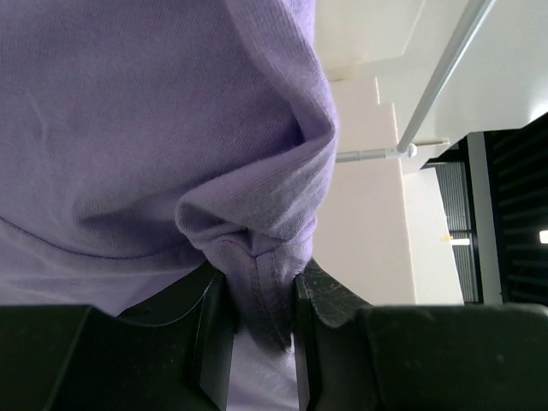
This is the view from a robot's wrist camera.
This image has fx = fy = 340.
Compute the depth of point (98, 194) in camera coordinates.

Around 13.3 centimeters.

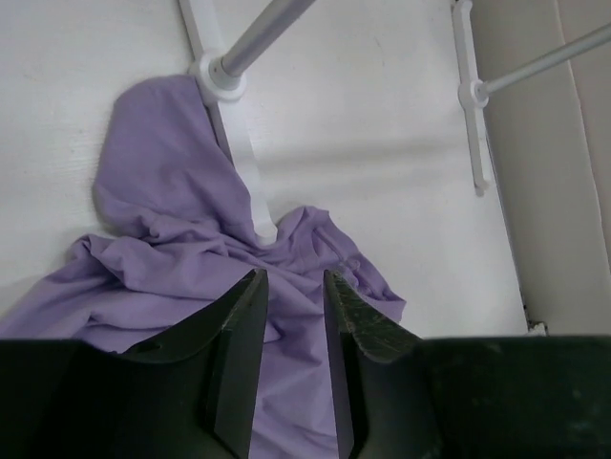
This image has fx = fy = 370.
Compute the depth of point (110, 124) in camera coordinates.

Around 34.8 centimeters.

